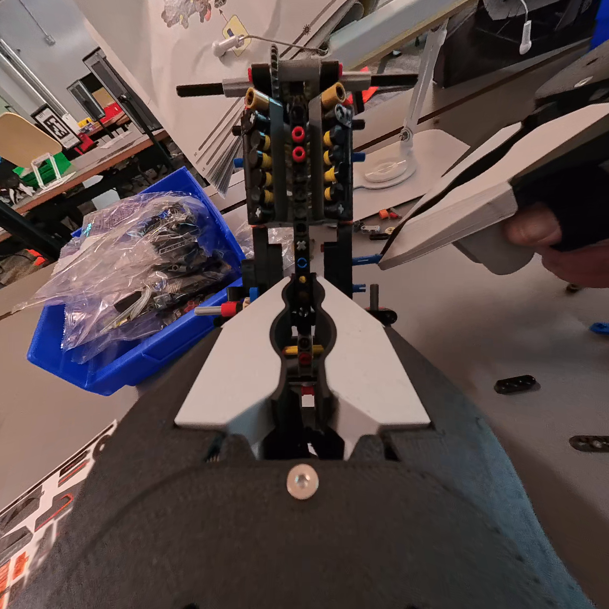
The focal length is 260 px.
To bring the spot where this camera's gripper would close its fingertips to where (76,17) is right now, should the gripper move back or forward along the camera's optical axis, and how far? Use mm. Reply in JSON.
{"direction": "forward", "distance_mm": 4083}

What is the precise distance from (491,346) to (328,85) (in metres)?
0.210

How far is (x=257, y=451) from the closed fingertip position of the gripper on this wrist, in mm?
97

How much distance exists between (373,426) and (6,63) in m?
7.796

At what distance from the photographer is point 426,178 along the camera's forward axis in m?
0.351

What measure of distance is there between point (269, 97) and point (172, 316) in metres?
0.243

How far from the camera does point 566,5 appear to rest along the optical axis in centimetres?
41.2

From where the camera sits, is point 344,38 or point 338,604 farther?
point 344,38

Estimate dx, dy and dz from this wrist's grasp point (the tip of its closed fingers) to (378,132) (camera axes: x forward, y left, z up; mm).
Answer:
(343, -143, 318)

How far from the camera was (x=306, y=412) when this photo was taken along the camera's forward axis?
5.21 inches

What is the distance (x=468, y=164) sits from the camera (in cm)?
14.1

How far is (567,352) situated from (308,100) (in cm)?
23.6

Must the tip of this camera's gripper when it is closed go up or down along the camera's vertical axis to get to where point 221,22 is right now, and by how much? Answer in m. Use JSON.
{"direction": "up", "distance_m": 0.226}

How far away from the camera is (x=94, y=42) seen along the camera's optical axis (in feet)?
13.864

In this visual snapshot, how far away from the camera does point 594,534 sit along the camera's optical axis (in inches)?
5.19

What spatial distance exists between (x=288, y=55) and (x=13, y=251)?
2.497 metres

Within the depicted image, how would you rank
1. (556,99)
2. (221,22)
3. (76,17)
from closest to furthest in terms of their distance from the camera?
(556,99) → (221,22) → (76,17)

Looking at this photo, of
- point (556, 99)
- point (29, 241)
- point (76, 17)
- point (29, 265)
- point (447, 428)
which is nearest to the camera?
point (447, 428)

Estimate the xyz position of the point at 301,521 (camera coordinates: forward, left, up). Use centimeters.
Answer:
(4.4, 0.1, -3.8)

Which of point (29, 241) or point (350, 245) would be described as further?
point (29, 241)

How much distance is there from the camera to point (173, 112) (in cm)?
25.5

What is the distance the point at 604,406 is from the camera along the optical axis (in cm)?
15.9

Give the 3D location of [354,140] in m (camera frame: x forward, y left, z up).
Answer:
(0.507, -0.099, 0.325)

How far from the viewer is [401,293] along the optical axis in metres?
0.259

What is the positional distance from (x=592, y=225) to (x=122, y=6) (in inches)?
15.34

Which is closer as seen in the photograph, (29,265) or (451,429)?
(451,429)

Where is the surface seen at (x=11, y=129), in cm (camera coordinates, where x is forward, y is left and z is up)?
(135.3, 155.0, 92.5)
